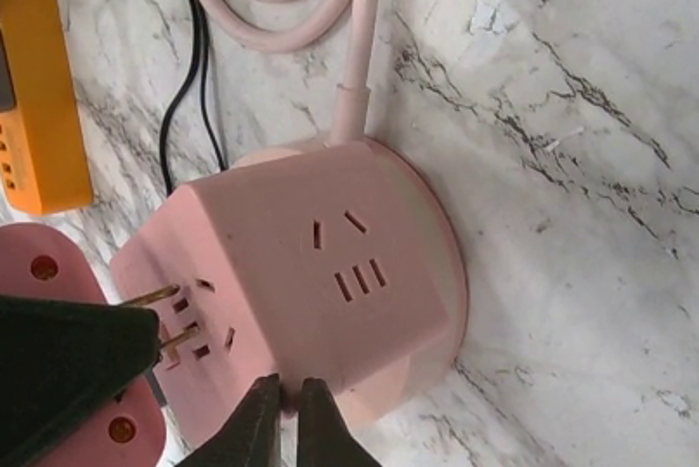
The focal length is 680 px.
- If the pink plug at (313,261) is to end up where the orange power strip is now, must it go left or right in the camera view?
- left
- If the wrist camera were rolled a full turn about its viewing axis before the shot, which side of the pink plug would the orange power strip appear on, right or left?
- left
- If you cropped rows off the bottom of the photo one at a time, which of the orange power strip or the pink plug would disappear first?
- the pink plug
